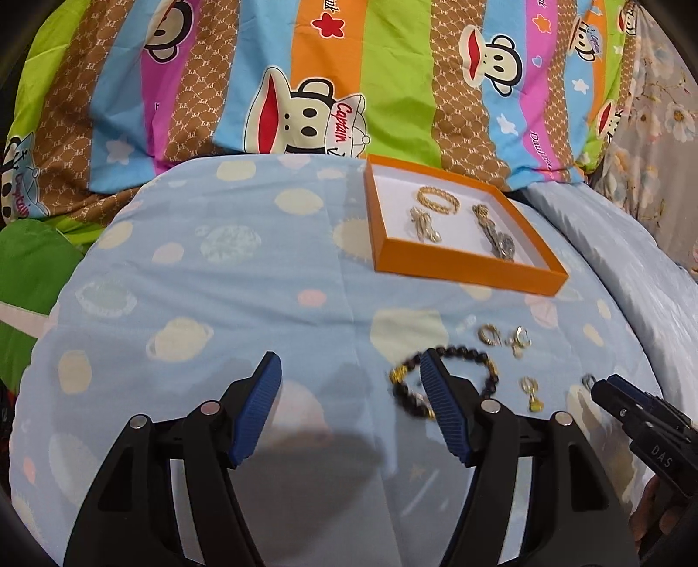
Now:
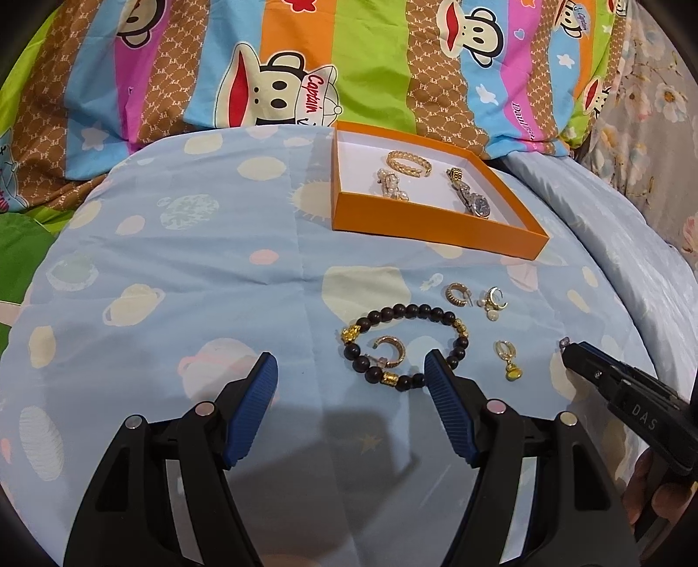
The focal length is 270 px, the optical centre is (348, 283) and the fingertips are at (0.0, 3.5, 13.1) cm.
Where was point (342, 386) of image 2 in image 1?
[393, 422]
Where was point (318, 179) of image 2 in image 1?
[356, 217]
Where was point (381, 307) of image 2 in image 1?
[424, 348]
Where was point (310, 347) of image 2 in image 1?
[363, 387]
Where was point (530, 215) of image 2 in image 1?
[549, 251]
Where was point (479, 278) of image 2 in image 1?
[506, 319]
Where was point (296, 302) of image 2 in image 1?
[346, 344]
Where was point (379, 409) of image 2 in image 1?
[427, 443]
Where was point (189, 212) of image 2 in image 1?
[231, 245]
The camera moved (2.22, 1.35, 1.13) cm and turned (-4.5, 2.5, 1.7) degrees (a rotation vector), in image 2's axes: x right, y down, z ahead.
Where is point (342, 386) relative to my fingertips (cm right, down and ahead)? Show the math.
In image 1: (393, 422)
Lens distortion: too large to triangulate
Depth by eye ≈ 12.2 cm
Right of the camera ≈ -0.3 cm
Down from the camera ≈ 4.9 cm
Offset = (right, down, depth) - fingertips = (-0.3, 4.9, 12.2) - (0.0, 3.5, 13.1) = (-0.3, 1.4, -0.9) cm
Is that point where the fingertips would close? maybe
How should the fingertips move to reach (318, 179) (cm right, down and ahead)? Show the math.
In image 1: (356, 217)
Lens distortion: small
Without the rotation = (356, 217) rotated by (4.5, -2.5, -1.7) degrees = (342, 194)
Parallax in x = 342 - 318 = 24 px
Pixels from centre = 342 - 348 = -6 px
Depth = (focal length × move right - pixels from centre × move ahead) / parallax = (270 × 2.22 - (-6) × 1.13) / 24 = (599.4 - (-6.78)) / 24 = 606.18 / 24 = 25.3 cm
Right of the camera ≈ -3.0 cm
Down from the camera ≈ -10.2 cm
Offset = (right, down, depth) - fingertips = (-3.0, -10.2, 25.3) - (0.0, 3.5, 13.1) = (-3.0, -13.7, 12.2) cm
Is that point where the fingertips would close? no
